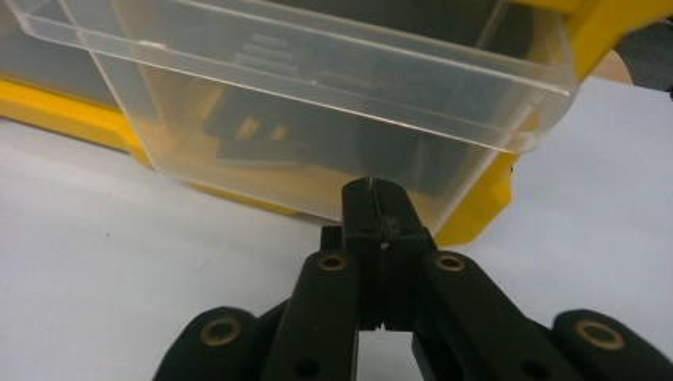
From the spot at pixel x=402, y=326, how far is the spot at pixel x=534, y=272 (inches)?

4.4in

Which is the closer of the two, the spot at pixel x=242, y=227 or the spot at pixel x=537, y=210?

the spot at pixel x=242, y=227

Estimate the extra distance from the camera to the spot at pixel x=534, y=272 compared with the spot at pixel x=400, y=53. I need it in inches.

3.7in

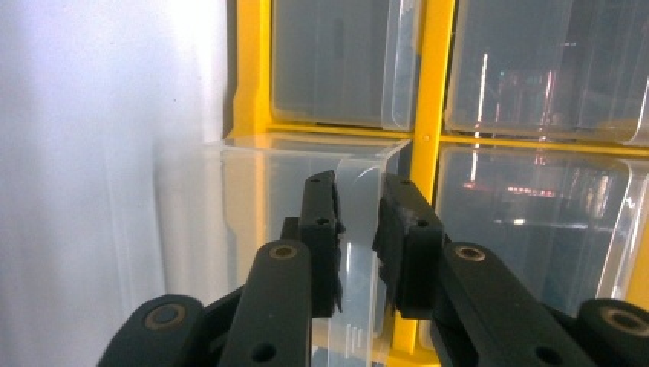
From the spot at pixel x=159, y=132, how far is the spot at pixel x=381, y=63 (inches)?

4.4in

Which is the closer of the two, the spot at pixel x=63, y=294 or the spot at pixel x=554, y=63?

the spot at pixel x=63, y=294

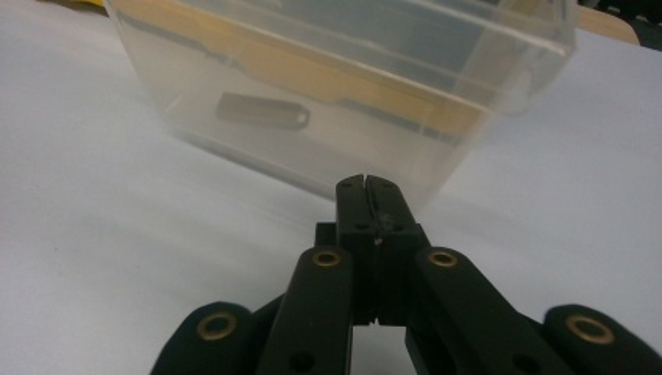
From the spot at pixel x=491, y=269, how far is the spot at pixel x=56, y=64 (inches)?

9.5in

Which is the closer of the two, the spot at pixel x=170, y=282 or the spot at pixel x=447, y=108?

the spot at pixel x=170, y=282

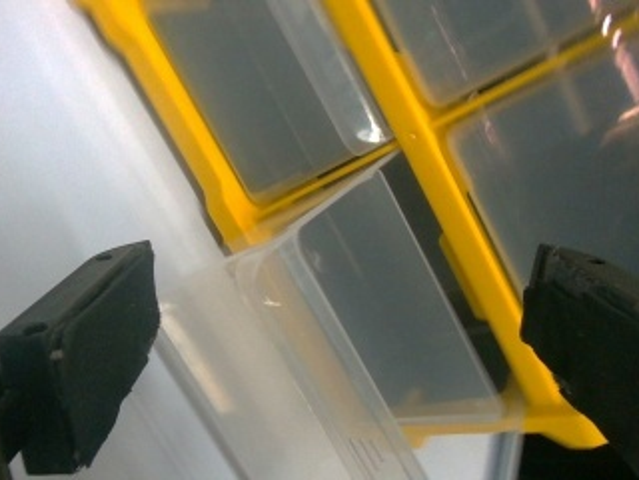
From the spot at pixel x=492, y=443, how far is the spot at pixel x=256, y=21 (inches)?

15.3in

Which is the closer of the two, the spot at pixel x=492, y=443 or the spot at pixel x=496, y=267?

the spot at pixel x=496, y=267

